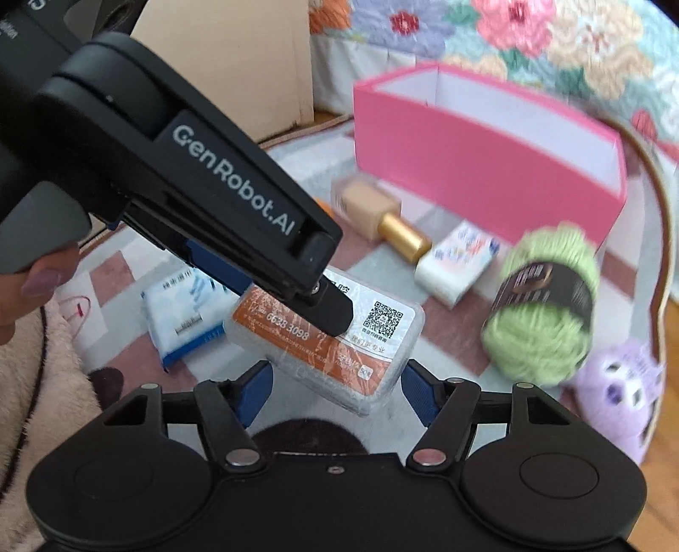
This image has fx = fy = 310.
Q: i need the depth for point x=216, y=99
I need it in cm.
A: 32.9
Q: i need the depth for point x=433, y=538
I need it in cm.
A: 3.6
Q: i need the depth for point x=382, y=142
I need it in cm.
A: 30.2
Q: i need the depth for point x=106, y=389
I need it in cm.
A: 18.7
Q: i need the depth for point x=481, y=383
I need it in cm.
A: 19.3
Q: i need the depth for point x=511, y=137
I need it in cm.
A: 20.1
